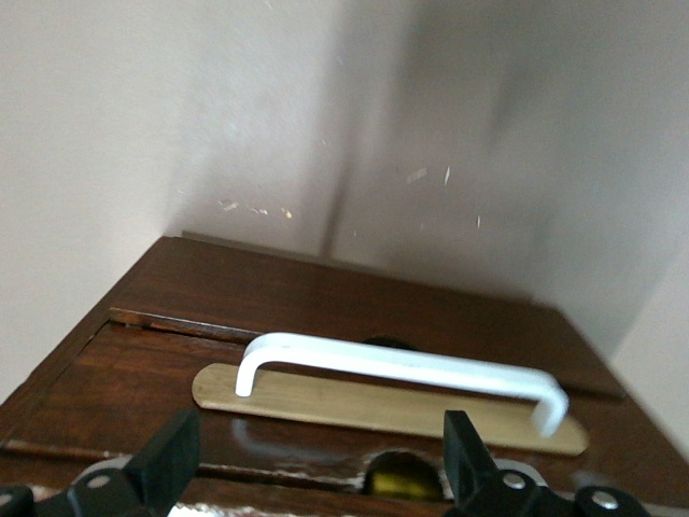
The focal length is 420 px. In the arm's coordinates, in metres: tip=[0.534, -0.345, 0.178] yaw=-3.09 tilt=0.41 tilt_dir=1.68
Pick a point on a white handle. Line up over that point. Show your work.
White handle: at (276, 347)
Going straight down, the gripper lands at: (327, 229)
Error right in the image ≈ -0.020 m
Error up in the image ≈ 0.013 m (as if seen from straight overhead; perspective puts the point's pixel below the landing spot)
Image right, in the arm's axes = (cos(yaw), sin(yaw)) = (cos(-3.09), sin(-3.09)) = (-0.999, -0.052)
Image up, in the arm's axes = (-sin(yaw), cos(yaw)) = (0.052, -0.999)
Move = error right × image right + error up × image up = -0.020 × (-0.999, -0.052) + 0.013 × (0.052, -0.999) = (0.021, -0.012) m
Target = tip + move = (0.534, -0.345) + (0.021, -0.012) = (0.555, -0.357) m
Distance to move = √(0.021² + (-0.012)²) = 0.024 m
Lined up already (within 0.02 m)? 0.024 ≥ 0.02, so no
